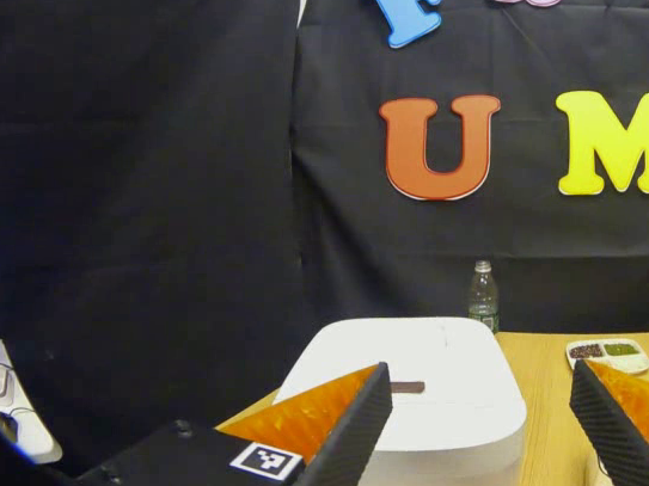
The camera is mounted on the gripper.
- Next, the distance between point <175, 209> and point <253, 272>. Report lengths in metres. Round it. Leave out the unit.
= 0.29
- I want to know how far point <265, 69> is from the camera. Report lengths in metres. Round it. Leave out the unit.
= 0.99
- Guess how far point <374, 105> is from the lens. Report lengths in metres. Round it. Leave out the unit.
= 1.01
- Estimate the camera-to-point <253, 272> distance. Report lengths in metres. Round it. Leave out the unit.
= 1.05
